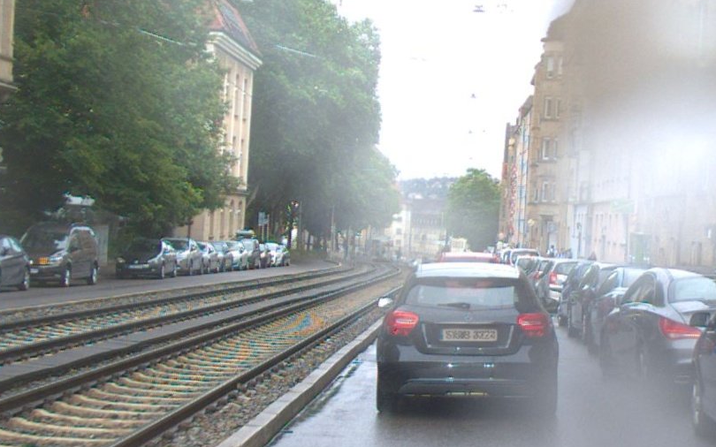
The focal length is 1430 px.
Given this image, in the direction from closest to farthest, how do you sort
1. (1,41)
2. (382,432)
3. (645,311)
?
(382,432) < (645,311) < (1,41)

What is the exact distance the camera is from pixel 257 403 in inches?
563

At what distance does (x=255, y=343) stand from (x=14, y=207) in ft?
147

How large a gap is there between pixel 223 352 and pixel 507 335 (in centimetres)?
902

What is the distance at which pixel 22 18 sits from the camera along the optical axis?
5287 centimetres

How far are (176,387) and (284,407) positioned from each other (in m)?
3.49

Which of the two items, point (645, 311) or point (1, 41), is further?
point (1, 41)

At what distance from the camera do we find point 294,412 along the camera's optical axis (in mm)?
12960

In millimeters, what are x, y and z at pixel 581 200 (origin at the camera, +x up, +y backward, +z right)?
(1234, -76771, 12108)

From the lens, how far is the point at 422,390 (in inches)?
514

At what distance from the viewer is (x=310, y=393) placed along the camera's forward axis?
46.8 ft

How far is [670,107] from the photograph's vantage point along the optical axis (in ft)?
160

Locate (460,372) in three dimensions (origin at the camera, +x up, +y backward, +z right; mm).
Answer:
(-1302, -13026, 941)

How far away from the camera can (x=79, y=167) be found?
50.8 meters

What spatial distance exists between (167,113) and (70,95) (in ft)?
17.1

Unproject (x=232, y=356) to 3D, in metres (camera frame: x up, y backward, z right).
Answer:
(-1.82, -20.75, -1.79)

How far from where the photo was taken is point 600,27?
77313 mm

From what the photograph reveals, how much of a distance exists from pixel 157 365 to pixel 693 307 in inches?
279

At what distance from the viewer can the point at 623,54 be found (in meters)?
64.6

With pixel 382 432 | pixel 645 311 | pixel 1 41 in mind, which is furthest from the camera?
pixel 1 41

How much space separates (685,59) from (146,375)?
32.4 meters
